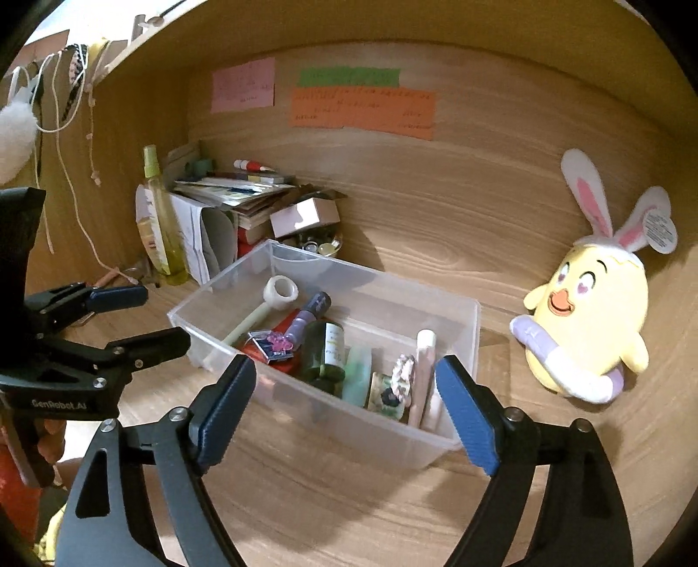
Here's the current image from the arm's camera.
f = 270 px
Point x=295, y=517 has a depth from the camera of 0.148 m.
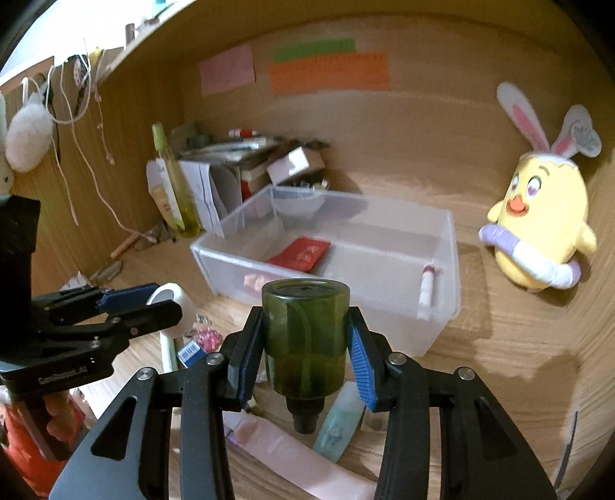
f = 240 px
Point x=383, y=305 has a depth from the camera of 0.164 m.
